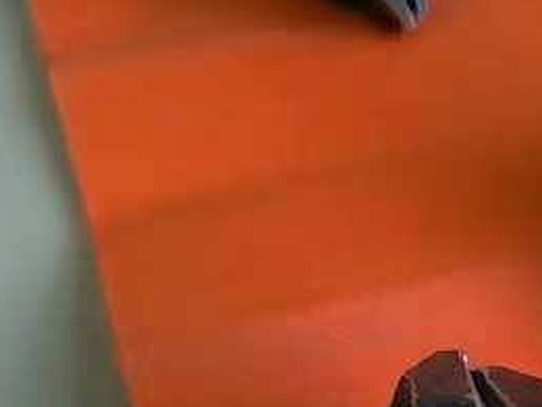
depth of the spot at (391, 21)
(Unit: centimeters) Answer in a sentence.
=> Along the camera's viewing axis, the spot at (391, 21) is 17.3cm out.
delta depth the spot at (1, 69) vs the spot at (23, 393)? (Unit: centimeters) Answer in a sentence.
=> The camera's distance to the spot at (1, 69) is greater than its distance to the spot at (23, 393) by 4.3cm.
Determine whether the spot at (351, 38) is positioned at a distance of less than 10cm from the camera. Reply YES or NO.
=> NO
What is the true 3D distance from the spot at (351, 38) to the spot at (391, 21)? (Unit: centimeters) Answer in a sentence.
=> The spot at (391, 21) lies at a distance from the spot at (351, 38) of about 0.9cm.
